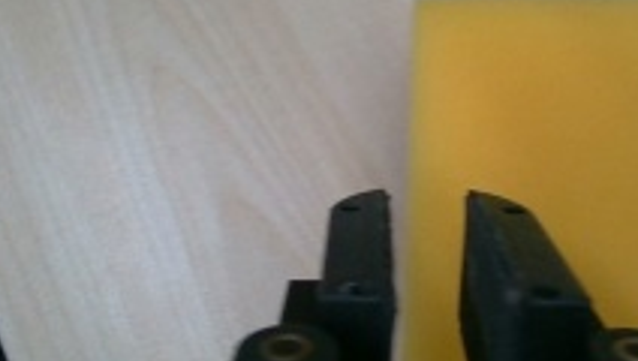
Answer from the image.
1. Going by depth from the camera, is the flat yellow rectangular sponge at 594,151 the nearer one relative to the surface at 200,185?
yes
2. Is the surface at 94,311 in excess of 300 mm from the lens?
no
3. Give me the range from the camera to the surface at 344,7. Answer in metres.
about 0.179 m
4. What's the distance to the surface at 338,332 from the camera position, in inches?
about 2.9 in
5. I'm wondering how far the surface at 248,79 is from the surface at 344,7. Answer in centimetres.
about 3.3 cm
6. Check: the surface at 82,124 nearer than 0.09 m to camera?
no
